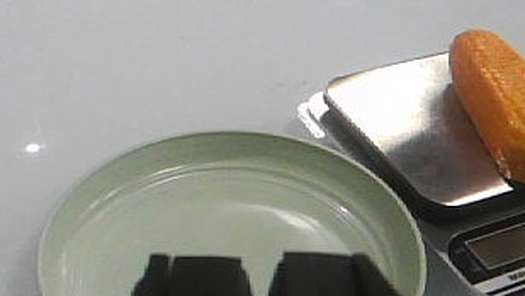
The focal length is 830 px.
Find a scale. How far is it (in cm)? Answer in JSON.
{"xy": [519, 244], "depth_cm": 44.7}
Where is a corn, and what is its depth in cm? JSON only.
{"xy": [519, 116], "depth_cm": 45.4}
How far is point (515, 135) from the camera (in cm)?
44.9
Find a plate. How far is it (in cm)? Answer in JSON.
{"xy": [250, 196], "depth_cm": 49.6}
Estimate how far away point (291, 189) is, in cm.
49.9
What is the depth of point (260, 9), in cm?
71.3
